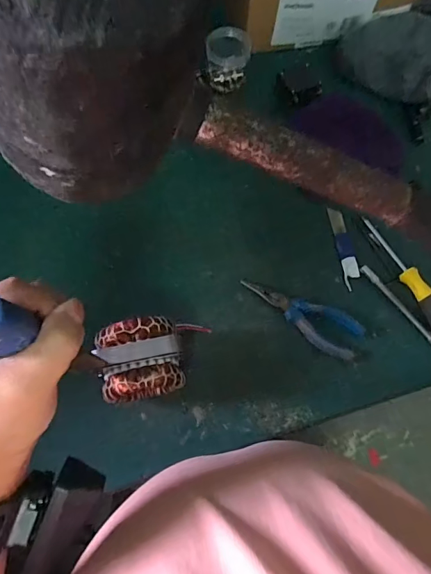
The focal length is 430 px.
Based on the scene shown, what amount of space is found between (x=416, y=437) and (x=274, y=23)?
120.3cm

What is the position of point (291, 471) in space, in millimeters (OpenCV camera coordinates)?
(55, 134, 310)

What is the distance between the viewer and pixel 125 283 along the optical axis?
20.95 inches

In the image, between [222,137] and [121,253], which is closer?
[222,137]

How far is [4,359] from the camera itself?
0.211 m

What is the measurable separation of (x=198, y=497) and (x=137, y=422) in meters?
0.201

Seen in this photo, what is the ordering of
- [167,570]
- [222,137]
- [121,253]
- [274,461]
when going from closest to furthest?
1. [222,137]
2. [167,570]
3. [274,461]
4. [121,253]

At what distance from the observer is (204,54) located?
599mm

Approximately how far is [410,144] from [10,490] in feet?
2.057

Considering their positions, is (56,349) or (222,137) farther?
(56,349)

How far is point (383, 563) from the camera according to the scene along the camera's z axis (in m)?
0.223

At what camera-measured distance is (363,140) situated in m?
0.599

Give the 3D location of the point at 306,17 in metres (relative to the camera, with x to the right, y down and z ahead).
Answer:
(0.135, -0.398, 0.629)

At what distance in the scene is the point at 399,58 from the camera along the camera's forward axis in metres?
0.658

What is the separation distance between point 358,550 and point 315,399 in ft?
0.899

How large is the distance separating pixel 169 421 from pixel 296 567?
27.1 centimetres

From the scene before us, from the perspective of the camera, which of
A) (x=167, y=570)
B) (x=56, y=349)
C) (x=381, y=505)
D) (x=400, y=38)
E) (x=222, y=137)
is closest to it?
(x=222, y=137)

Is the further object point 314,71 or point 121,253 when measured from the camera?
point 314,71

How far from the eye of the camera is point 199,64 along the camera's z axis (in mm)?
602

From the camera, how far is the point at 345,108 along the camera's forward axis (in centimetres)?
61.3

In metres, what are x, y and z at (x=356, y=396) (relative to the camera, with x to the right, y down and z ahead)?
(0.168, 0.130, 0.508)

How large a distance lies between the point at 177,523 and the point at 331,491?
0.102 m

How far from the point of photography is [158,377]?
0.415 metres
